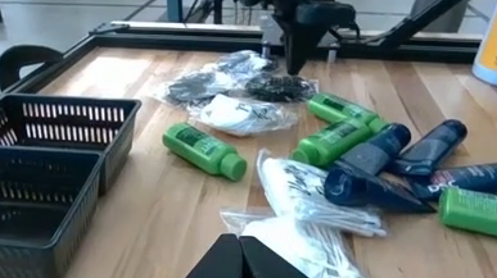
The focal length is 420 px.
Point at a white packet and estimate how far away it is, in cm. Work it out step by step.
Pixel: (290, 178)
Opposite edges: (259, 178), (380, 221)
Apparent size = sqrt((380 - 259)^2 + (221 - 178)^2) = 128 px
Actual size: about 10.5 cm
Distance from the camera = focal length * actual size / apparent size = 420 * 10.5 / 128 = 34.5 cm
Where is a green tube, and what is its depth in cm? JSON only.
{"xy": [479, 212], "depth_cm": 33.1}
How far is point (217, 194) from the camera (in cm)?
39.5
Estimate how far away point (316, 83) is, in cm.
61.6
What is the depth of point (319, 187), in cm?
35.1
